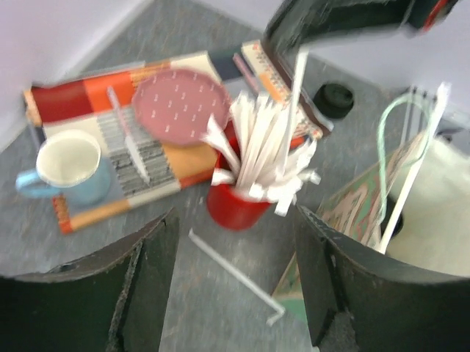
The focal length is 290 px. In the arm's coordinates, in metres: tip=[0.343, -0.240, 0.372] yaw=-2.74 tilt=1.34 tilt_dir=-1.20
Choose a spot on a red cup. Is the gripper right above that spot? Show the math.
Red cup: at (232, 212)
Going straight down, the gripper lands at: (206, 286)
Error right in the image ≈ 0.032 m
Error up in the image ≈ 0.097 m
Image right, in the arm's axes = (cos(yaw), sin(yaw)) = (cos(-2.74), sin(-2.74)) = (-0.920, -0.391)
Image up, in the arm's axes = (-sin(yaw), cos(yaw)) = (0.391, -0.920)
Move = error right × image right + error up × image up = 0.032 × (-0.920, -0.391) + 0.097 × (0.391, -0.920) = (0.008, -0.102) m
Target = tip + move = (0.343, -0.240) + (0.008, -0.102) = (0.351, -0.342) m
Distance to move = √(0.008² + (-0.102)²) = 0.102 m
Lined up (within 0.02 m)? 0.102 ≥ 0.02, so no
